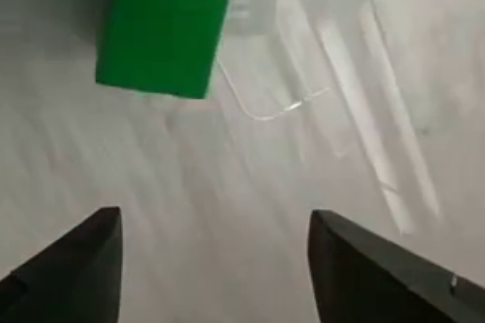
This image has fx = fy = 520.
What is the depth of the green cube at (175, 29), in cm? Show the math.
Actual size ≈ 3.1 cm
Endpoints: (101, 17), (220, 37)
Size in pixels = sqrt((220 - 101)^2 + (37 - 17)^2) = 121 px
Depth = focal length * actual size / size in pixels = 520 * 3.1 / 121 = 13.3 cm
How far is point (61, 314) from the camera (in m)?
0.06
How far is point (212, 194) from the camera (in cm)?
19.5
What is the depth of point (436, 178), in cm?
20.2
